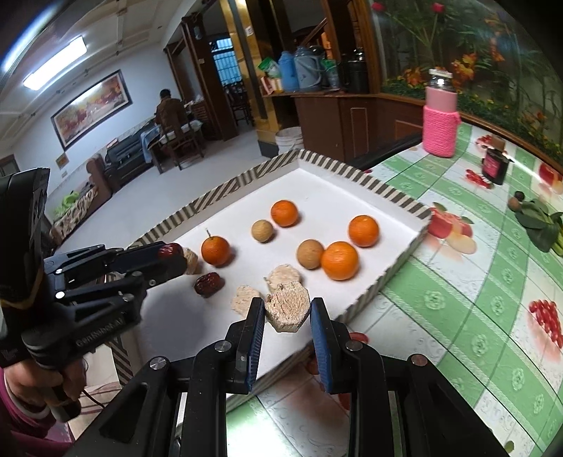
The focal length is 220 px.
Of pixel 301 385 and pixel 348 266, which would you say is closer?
pixel 301 385

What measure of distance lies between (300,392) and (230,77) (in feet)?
16.92

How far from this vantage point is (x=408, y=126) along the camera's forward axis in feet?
3.21

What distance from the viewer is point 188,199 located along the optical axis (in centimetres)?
202.1

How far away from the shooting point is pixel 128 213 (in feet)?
7.38

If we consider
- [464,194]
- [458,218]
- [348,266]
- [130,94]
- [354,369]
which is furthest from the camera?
[130,94]

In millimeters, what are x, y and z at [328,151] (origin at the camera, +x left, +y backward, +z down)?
(-338, -1472, -732)

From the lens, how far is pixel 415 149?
0.36m

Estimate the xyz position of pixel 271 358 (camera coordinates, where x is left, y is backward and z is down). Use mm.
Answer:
(9, -155, 84)

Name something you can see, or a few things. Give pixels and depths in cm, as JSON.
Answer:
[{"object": "person", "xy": [169, 109], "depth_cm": 212.0}, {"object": "beige hexagonal chunk", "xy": [287, 305], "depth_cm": 12.3}, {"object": "green checked fruit-print cloth", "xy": [457, 299], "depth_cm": 15.6}]

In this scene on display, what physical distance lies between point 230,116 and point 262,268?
376.6cm

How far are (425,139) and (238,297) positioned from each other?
46.2 cm

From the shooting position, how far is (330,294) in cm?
18.4

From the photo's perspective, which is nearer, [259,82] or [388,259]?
[388,259]

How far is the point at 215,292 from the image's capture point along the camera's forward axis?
206mm

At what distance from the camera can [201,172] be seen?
244.6 centimetres

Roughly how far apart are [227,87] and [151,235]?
14.671 feet

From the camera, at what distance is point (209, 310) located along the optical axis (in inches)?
7.61
